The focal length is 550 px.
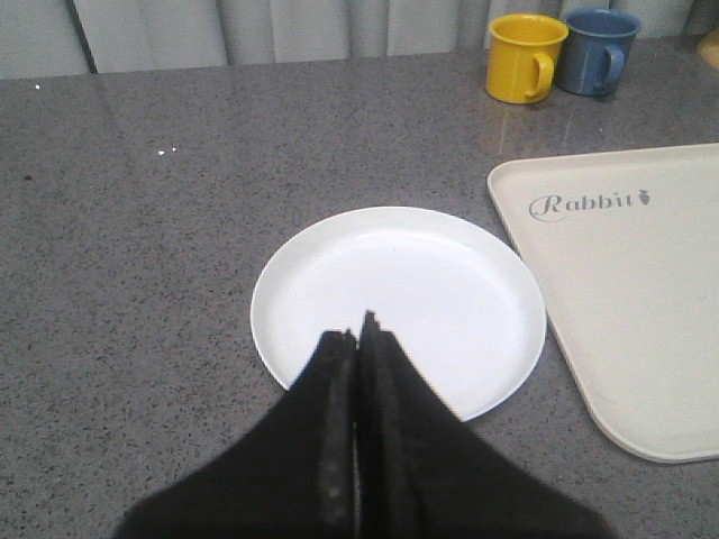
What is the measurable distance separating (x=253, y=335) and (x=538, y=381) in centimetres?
17.3

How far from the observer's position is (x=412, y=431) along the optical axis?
0.078 metres

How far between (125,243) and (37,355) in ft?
0.354

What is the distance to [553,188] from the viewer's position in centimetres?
46.2

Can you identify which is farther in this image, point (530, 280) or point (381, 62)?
point (381, 62)

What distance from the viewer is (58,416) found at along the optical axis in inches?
12.61

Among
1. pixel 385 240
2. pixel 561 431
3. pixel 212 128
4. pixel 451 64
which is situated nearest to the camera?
pixel 561 431

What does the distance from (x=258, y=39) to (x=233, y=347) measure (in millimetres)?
436

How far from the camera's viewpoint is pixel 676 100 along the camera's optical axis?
57.2cm

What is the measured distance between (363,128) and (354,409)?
1.560 ft

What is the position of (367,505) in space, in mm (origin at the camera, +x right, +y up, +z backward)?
(1, -41, -88)

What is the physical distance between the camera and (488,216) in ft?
1.456

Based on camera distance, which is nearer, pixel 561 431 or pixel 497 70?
pixel 561 431

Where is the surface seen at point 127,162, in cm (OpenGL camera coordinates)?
(-21.6, 7.6, -51.5)

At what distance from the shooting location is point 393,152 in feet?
1.693

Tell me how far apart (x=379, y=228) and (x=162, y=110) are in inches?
12.06

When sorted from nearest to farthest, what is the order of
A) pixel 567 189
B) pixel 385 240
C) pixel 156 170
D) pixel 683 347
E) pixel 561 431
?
pixel 561 431 → pixel 683 347 → pixel 385 240 → pixel 567 189 → pixel 156 170

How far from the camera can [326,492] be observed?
6.3cm

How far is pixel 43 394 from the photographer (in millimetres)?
331

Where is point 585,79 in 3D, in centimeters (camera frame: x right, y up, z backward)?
(23.2, 17.0, -57.2)

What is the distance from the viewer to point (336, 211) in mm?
452

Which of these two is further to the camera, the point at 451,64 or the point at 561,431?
the point at 451,64
